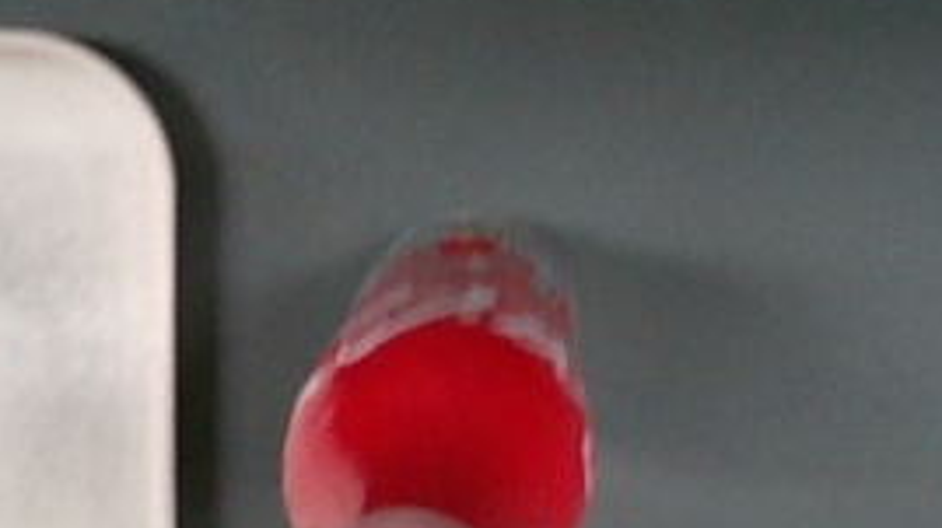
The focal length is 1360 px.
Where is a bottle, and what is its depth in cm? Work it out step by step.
Location: (439, 435)
Opposite edges: (284, 506), (581, 511)
Size in the image = √((581 − 284)² + (511 − 506)²) = 297 px
Real size ≈ 4.5 cm
Distance from the camera = focal length × real size ÷ size in the image = 1360 × 4.5 ÷ 297 = 20.6 cm
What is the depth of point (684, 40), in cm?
30.8
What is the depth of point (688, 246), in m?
0.319
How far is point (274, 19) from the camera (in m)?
0.308
